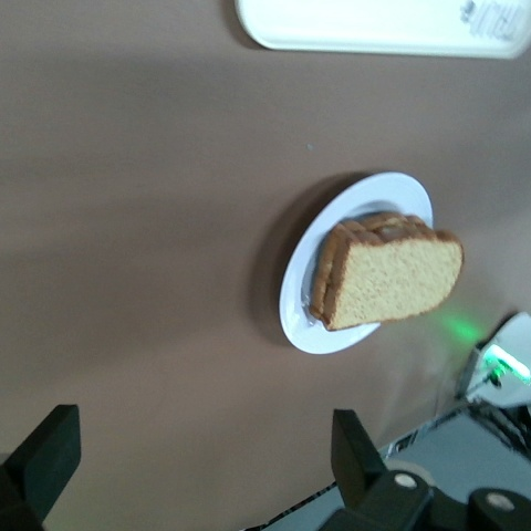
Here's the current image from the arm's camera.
- In this wrist-camera shot, is the slice at x=396, y=276 to the right or the left of the plate at x=303, y=322?
A. left
B. right
- B
- Is 60 cm of forward travel too little to carry the fingertips to the point where they line up with the plate at x=303, y=322?
A. Yes
B. No
- B
